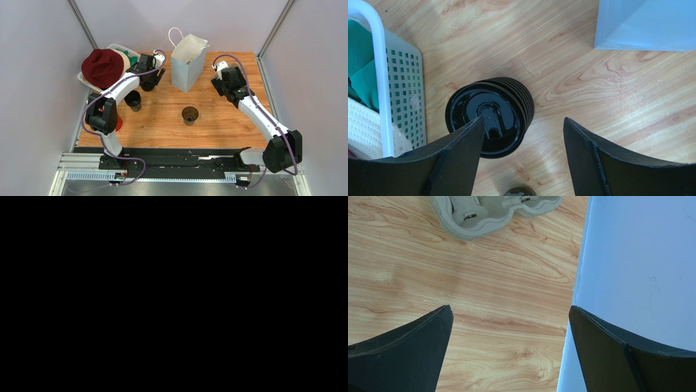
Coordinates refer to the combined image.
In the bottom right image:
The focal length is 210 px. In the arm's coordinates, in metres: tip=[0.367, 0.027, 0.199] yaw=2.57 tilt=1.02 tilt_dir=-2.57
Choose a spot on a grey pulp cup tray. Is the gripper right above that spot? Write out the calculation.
Grey pulp cup tray: at (495, 196)
Spot straight below the gripper: (442, 300)
Error right in the image: about 0.057 m
Error up in the image: about 0.145 m
Image right, in the arm's axes = (cos(yaw), sin(yaw)) = (cos(2.57), sin(2.57)) = (-0.841, 0.541)
Image up, in the arm's axes = (-sin(yaw), cos(yaw)) = (-0.541, -0.841)
Move = error right * image right + error up * image up = 0.057 * (-0.841, 0.541) + 0.145 * (-0.541, -0.841) = (-0.126, -0.091) m
Goal = tip + move = (0.367, 0.027) + (-0.126, -0.091) = (0.241, -0.064) m
Length of the move = sqrt((-0.126)^2 + (-0.091)^2) = 0.155 m
Lined up (within 0.02 m)? 0.155 >= 0.02, so no
